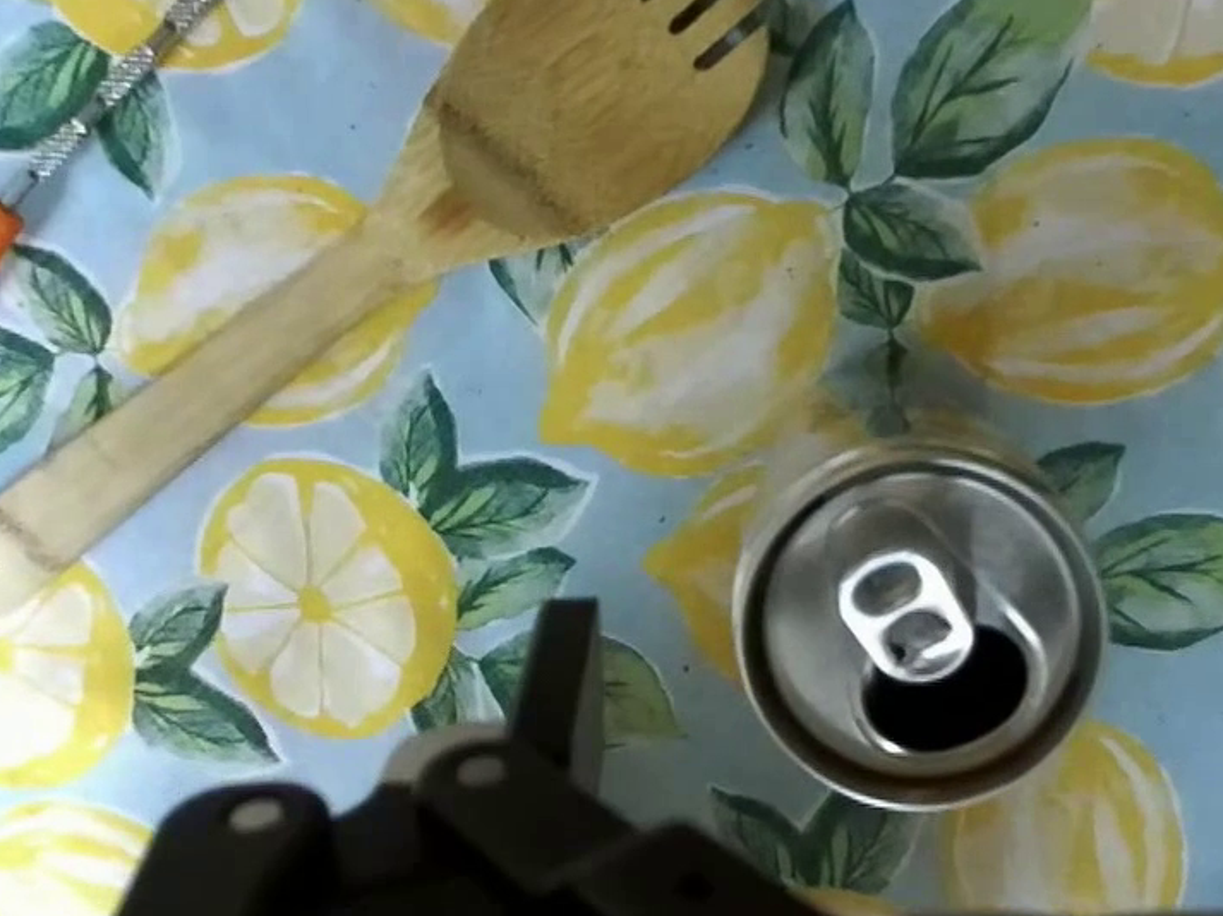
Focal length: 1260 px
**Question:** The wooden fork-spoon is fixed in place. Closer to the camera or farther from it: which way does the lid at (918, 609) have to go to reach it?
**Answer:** farther

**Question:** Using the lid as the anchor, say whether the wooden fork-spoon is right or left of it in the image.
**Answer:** left

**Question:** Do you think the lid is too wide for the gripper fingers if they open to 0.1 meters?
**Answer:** no

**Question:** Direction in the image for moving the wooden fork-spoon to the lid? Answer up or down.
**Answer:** down

